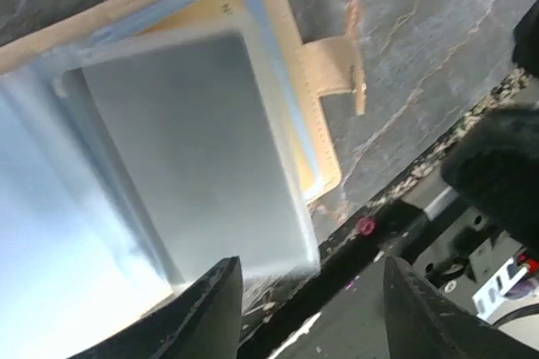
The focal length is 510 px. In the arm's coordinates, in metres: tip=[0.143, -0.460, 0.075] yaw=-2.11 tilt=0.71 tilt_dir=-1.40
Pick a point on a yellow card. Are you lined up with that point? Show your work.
Yellow card: at (213, 11)
Spot straight below the gripper: (222, 193)
Offset right in the picture ≈ 0.000 m
Offset up in the picture ≈ 0.066 m
Picture right, in the arm's axes = (cos(yaw), sin(yaw)) = (cos(-2.11), sin(-2.11)) = (-0.513, -0.858)
Picture up, in the arm's axes = (-sin(yaw), cos(yaw)) = (0.858, -0.513)
Move = offset right × picture right + offset up × picture up = 0.000 × (-0.513, -0.858) + 0.066 × (0.858, -0.513) = (0.057, -0.034) m
Goal = tip + move = (0.143, -0.460) + (0.057, -0.034) = (0.200, -0.494) m
Distance to move = √(0.057² + (-0.034)²) = 0.066 m
Lined up (within 0.02 m)? 0.066 ≥ 0.02, so no
